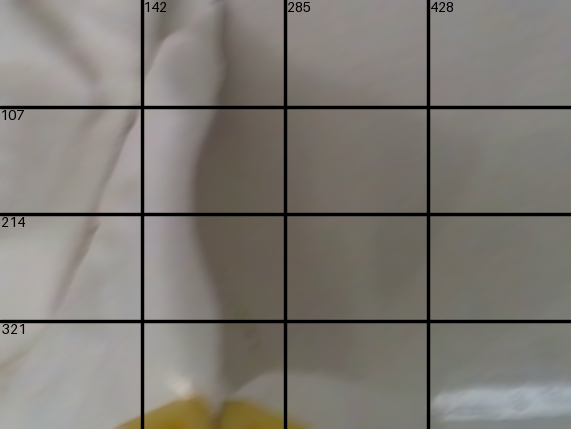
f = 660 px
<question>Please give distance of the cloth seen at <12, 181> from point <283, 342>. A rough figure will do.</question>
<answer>103mm.</answer>
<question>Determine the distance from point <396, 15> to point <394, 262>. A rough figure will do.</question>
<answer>66mm.</answer>
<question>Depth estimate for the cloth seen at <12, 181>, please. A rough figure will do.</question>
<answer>208mm.</answer>
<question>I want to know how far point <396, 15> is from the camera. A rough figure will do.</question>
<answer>173mm.</answer>
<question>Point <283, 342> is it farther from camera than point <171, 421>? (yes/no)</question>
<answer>Yes.</answer>
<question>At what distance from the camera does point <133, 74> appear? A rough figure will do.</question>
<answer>195mm.</answer>
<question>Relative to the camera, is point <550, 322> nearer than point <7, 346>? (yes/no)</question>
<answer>Yes.</answer>
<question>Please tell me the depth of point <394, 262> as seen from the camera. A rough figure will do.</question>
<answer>189mm.</answer>
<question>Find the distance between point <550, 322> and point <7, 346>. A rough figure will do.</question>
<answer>164mm.</answer>
